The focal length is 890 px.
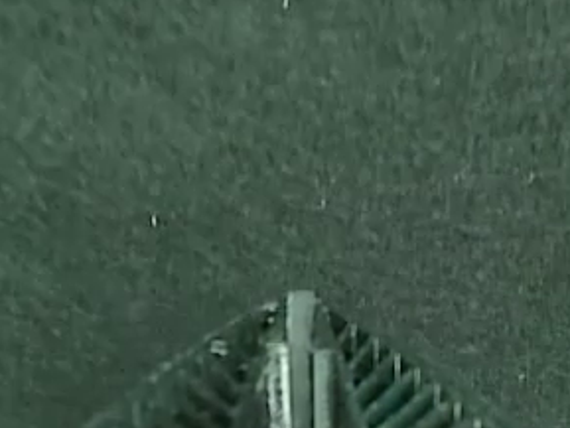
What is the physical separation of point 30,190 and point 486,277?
0.094 m

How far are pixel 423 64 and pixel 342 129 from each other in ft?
0.067

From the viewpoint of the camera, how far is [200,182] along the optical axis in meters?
0.182

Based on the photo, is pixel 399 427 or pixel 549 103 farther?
pixel 549 103

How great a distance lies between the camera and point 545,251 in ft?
0.601

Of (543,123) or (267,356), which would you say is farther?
(543,123)

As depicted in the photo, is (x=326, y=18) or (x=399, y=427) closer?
(x=399, y=427)

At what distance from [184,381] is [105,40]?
82 mm

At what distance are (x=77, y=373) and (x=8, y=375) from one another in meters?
0.015

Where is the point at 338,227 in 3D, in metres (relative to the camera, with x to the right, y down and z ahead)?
(0.011, 0.003, 0.184)

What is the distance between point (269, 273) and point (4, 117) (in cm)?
6.0

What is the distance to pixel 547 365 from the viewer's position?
19.5 centimetres

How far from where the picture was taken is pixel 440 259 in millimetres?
185

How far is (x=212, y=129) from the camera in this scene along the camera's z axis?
177 millimetres

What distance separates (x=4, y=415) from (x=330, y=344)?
11.1cm

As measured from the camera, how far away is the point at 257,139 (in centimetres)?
17.8

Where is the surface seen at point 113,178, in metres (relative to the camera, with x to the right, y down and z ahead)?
(-0.034, -0.007, 0.183)

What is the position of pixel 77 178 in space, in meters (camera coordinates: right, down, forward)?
(-0.041, -0.007, 0.184)

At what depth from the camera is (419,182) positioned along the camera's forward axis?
17.9cm

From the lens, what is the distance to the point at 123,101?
176 millimetres

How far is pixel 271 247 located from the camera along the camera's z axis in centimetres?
18.7
